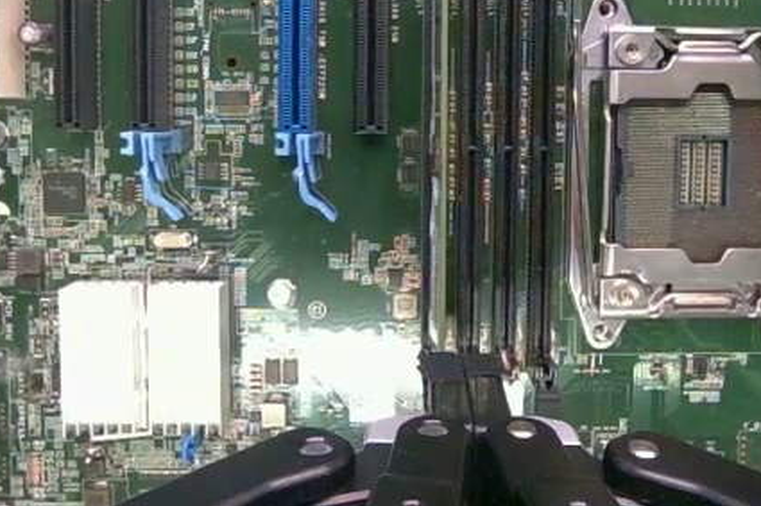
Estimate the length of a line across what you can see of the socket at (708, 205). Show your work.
Physical size ≈ 8.3 cm
Opposite edges: (708, 29), (708, 317)
Apparent size = 317 − 29 = 288 px
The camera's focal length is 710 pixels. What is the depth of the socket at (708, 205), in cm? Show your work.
Distance = focal length × physical size ÷ apparent size = 710 × 8.3 ÷ 288 = 20.5 cm
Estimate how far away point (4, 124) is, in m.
0.197
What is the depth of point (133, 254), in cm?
20.0
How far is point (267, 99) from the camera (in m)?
0.200
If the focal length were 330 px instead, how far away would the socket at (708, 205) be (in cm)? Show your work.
Distance = focal length × physical size ÷ apparent size = 330 × 8.3 ÷ 288 = 9.5 cm
